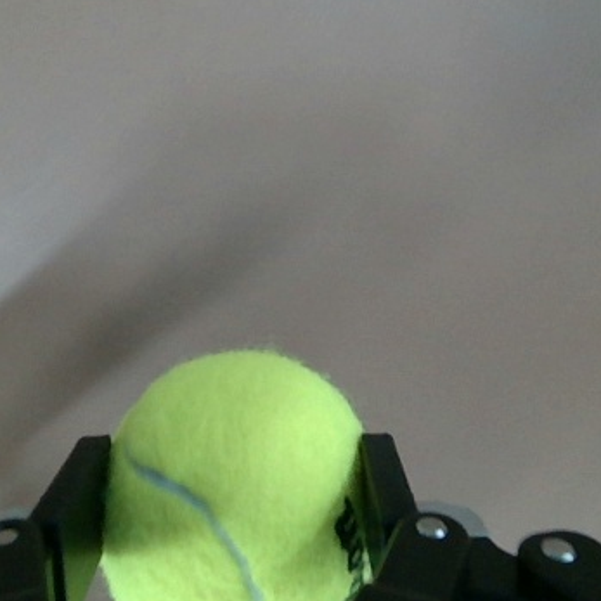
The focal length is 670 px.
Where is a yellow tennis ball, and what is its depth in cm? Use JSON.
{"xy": [234, 451], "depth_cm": 12.6}
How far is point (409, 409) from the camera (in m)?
0.416
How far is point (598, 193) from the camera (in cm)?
36.9
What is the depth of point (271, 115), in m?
0.366
